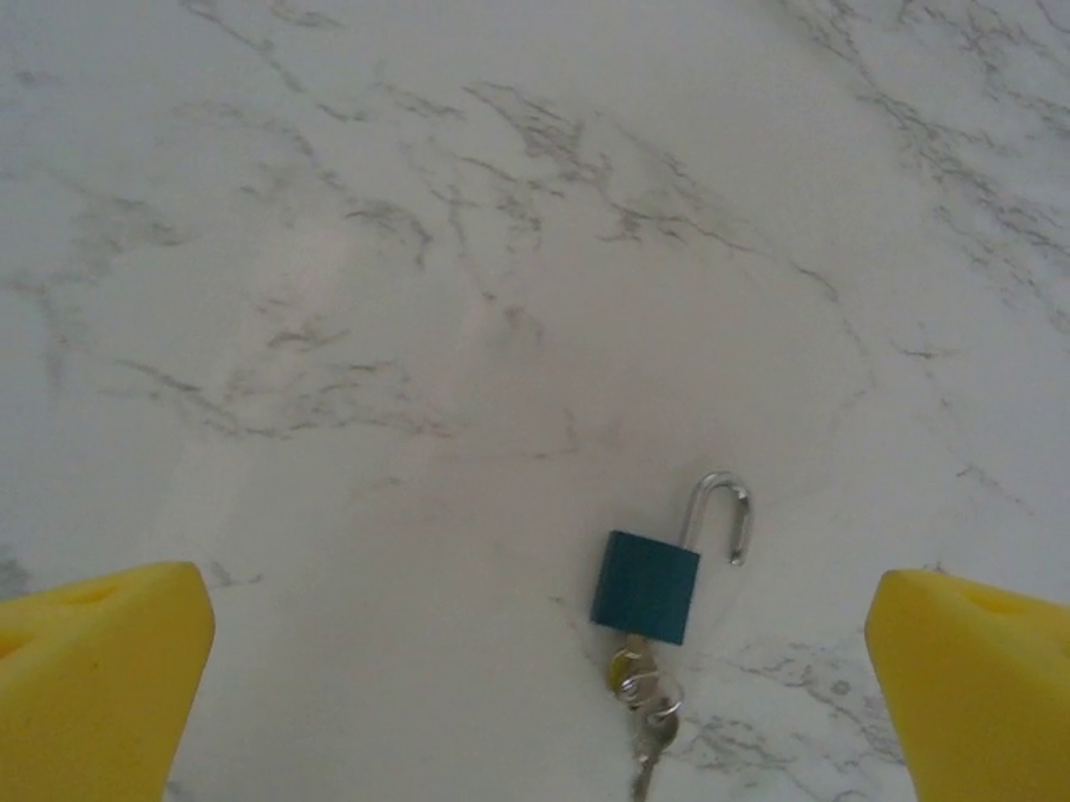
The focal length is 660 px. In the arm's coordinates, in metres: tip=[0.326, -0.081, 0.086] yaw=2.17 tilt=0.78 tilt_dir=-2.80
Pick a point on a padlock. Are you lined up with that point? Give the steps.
Padlock: at (647, 575)
Where the gripper would land if lowered vertically: (468, 579)
Gap right in the image ≈ 0.045 m
Gap up in the image ≈ 0.002 m
Image right, in the arm's axes = (cos(yaw), sin(yaw)) = (cos(2.17), sin(2.17)) = (-0.564, 0.826)
Image up, in the arm's axes = (-sin(yaw), cos(yaw)) = (-0.826, -0.564)
Move = gap right × image right + gap up × image up = 0.045 × (-0.564, 0.826) + 0.002 × (-0.826, -0.564) = (-0.027, 0.036) m
Goal = tip + move = (0.326, -0.081) + (-0.027, 0.036) = (0.299, -0.045) m
Length of the move = √((-0.027)² + 0.036²) = 0.045 m
Lined up (within 0.02 m)? 0.045 ≥ 0.02, so no
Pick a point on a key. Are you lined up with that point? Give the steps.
Key: at (659, 725)
Where the gripper would land if lowered vertically: (468, 579)
Gap right in the image ≈ 0.051 m
Gap up in the image ≈ -0.036 m
Image right, in the arm's axes = (cos(yaw), sin(yaw)) = (cos(2.17), sin(2.17)) = (-0.564, 0.826)
Image up, in the arm's axes = (-sin(yaw), cos(yaw)) = (-0.826, -0.564)
Move = gap right × image right + gap up × image up = 0.051 × (-0.564, 0.826) + (-0.036) × (-0.826, -0.564) = (0.001, 0.062) m
Goal = tip + move = (0.326, -0.081) + (0.001, 0.062) = (0.327, -0.019) m
Length of the move = √(0.001² + 0.062²) = 0.062 m
Lined up (within 0.02 m)? 0.062 ≥ 0.02, so no
